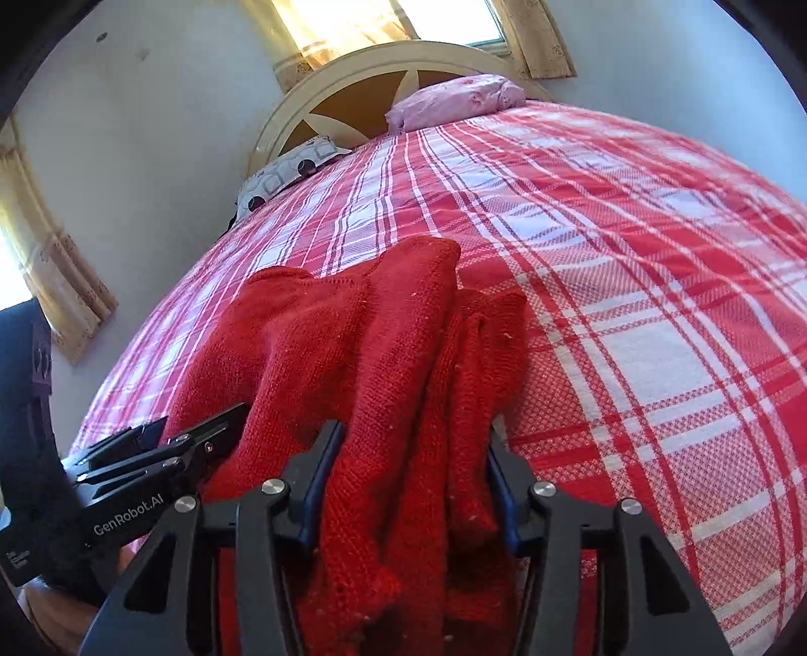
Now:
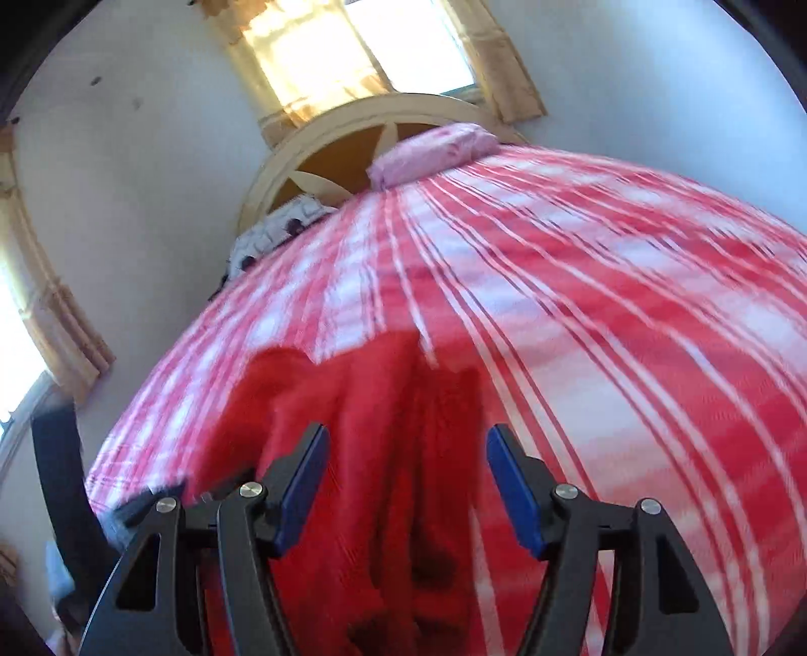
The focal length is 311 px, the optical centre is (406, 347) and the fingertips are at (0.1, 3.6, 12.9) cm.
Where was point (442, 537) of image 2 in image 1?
[474, 505]
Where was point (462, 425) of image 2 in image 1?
[507, 361]
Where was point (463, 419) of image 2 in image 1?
[508, 354]
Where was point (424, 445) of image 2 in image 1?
[461, 383]
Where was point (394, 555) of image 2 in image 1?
[417, 526]
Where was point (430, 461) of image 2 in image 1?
[468, 403]
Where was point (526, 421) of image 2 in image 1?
[581, 367]
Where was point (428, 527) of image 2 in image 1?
[461, 490]
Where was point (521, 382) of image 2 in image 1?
[571, 319]
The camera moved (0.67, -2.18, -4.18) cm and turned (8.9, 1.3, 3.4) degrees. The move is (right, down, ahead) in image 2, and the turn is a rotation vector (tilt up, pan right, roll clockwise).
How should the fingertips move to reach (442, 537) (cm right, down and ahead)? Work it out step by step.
In image 1: (474, 505)
Lens distortion: noticeable, but triangulation still works here
Corrected for the turn = (474, 505) rotated by (-8.9, -1.3, -3.4) degrees = (485, 566)
Disparity in x = 485 - 442 = 43 px
Pixels from centre = 485 - 406 = 79 px
Depth = (focal length * move right - pixels from centre * move ahead) / disparity = (311 * 0.67 - 79 * (-4.18)) / 43 = (208.37 - (-330.22)) / 43 = 538.59 / 43 = 12.5 cm
Right of the camera: about 1.7 cm
Down from the camera: about 8.9 cm
From the fingertips = (right, down, depth) - fingertips = (1.7, 8.9, 12.5) - (0.1, 3.6, 12.9) = (1.6, 5.3, -0.4) cm
Would the fingertips close on that exact spot? no
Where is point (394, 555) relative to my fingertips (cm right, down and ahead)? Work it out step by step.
In image 1: (417, 526)
Lens distortion: too large to triangulate
Depth: about 11.1 cm
Right of the camera: about -0.5 cm
Down from the camera: about 8.9 cm
From the fingertips = (right, down, depth) - fingertips = (-0.5, 8.9, 11.1) - (0.1, 3.6, 12.9) = (-0.6, 5.3, -1.8) cm
Would the fingertips close on that exact spot? no
